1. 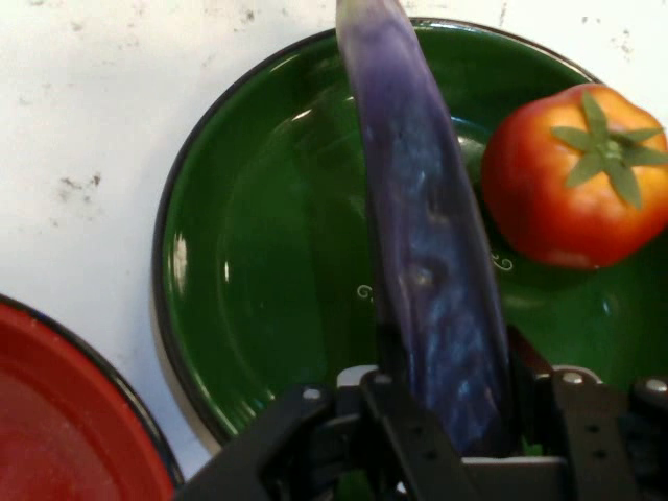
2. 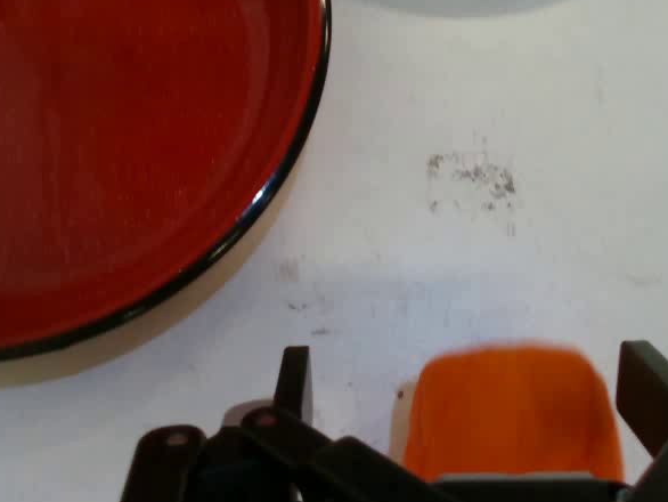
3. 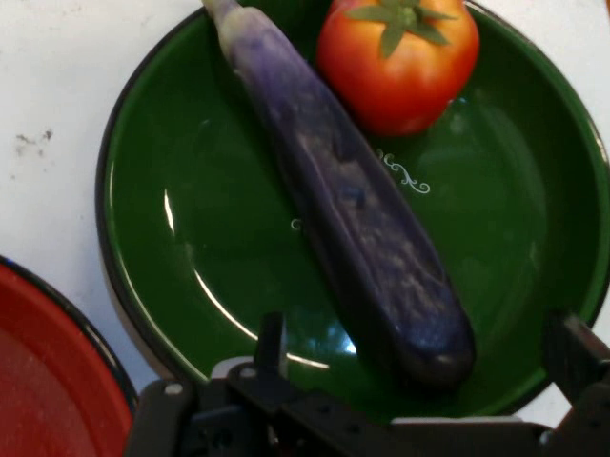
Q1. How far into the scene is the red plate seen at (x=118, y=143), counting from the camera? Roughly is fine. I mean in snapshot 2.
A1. 28 cm

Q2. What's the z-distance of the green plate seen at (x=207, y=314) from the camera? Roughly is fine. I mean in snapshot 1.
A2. 25 cm

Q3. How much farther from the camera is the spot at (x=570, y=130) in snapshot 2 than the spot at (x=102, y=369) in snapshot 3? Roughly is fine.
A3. 6 cm

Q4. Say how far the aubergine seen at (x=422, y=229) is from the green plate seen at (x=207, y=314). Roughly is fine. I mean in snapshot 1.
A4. 11 cm

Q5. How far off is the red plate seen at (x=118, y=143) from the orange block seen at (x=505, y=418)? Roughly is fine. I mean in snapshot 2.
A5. 18 cm

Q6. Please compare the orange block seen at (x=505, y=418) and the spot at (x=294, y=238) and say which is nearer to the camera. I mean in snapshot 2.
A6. the orange block seen at (x=505, y=418)

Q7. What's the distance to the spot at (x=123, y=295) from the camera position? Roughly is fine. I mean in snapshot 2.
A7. 23 cm

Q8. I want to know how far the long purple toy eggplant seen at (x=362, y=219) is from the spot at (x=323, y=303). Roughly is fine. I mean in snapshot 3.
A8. 5 cm

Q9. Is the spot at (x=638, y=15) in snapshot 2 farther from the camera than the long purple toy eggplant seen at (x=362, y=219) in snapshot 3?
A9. yes

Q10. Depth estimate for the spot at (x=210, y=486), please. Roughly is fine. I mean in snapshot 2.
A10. 12 cm

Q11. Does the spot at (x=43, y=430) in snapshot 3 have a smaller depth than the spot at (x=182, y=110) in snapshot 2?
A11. yes

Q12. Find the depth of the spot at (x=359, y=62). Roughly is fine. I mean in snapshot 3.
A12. 25 cm

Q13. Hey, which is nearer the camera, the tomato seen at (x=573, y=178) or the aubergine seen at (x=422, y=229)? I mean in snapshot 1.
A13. the aubergine

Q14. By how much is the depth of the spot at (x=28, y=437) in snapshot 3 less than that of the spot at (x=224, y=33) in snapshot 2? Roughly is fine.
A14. 6 cm

